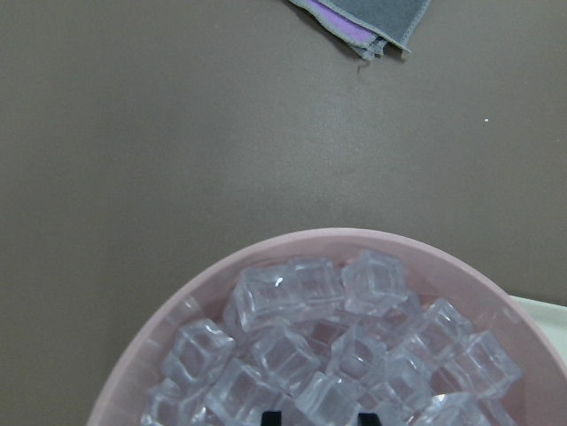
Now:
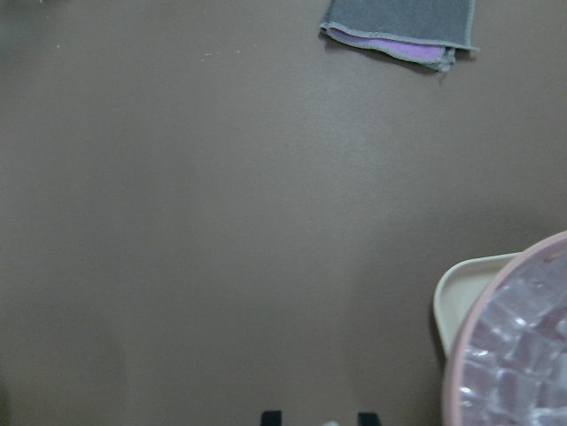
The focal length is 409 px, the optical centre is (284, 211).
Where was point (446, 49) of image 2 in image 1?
[377, 38]
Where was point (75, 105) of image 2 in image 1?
out of view
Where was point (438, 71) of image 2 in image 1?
[361, 58]
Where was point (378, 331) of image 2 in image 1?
[170, 291]
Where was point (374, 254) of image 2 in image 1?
[205, 211]
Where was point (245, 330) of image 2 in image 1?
[27, 239]
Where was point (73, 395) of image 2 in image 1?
out of view
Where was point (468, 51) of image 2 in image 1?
[400, 51]
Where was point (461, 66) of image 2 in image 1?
[386, 62]
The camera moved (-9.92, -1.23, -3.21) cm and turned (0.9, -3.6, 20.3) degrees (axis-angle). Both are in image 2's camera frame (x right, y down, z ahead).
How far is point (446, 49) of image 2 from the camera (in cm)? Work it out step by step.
Match in image 1: (377, 38)
Lens distortion: small
With the camera's turn undone = (377, 38) rotated by (-0.9, 3.6, -20.3) degrees = (338, 17)
Shift in x = 338 - 446 = -108 px
Pixels from centre = 338 - 284 = 54 px
Depth = (focal length * move right - pixels from centre * move ahead) / shift = (409 * (-9.92) - 54 * (-3.21)) / (-108) = (-4057.28 - (-173.34)) / (-108) = -3883.94 / (-108) = 36.0 cm
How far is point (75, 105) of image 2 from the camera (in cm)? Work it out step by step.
Match in image 1: out of view, so can't triangulate
Estimated depth ≈ 36.7 cm
